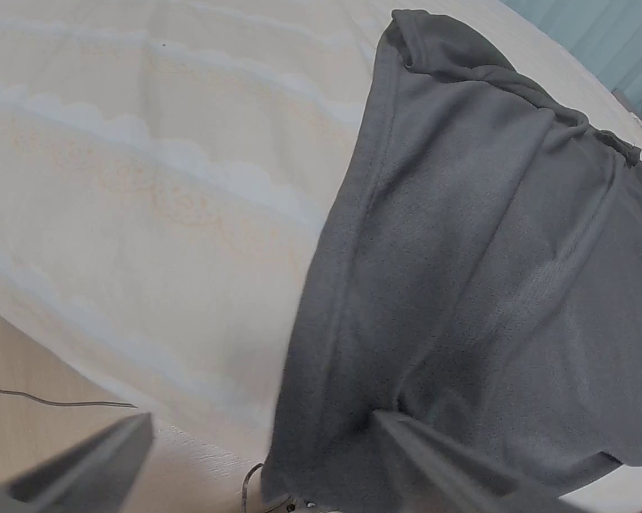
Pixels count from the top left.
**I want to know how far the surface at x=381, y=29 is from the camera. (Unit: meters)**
0.223 m

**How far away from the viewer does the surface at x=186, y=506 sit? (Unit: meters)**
0.358 m

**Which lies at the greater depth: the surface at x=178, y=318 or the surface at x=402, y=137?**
the surface at x=402, y=137

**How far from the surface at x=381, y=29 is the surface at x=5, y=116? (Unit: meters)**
0.281 m

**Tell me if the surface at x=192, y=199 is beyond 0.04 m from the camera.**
yes

